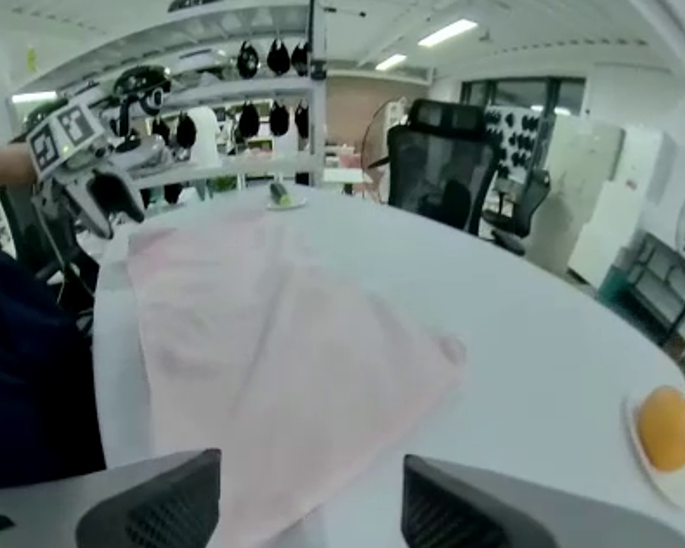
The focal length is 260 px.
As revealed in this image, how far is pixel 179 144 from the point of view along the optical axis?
1.645m

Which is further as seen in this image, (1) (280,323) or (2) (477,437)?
(1) (280,323)

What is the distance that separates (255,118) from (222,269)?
1748 mm

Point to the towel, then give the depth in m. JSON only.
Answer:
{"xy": [273, 363], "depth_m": 0.228}

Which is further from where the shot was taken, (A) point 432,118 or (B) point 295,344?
(A) point 432,118

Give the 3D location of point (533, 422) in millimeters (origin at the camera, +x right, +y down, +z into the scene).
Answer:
(175, 121, 185)

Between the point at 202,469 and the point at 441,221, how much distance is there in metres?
1.300

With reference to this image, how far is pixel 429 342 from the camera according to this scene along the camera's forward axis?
26.6cm

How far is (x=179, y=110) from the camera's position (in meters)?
1.531

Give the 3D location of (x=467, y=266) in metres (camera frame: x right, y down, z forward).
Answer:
(0.211, -0.018, 0.434)

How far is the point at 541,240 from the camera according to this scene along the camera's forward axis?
9.395 ft

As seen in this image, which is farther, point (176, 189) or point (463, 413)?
point (176, 189)

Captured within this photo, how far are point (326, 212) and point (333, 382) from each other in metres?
0.489

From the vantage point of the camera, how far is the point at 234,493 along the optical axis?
124 millimetres

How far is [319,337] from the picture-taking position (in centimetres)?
26.3

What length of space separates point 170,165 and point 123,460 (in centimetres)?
188.4

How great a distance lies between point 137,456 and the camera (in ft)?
0.430

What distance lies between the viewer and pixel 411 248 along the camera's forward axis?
1.560 ft
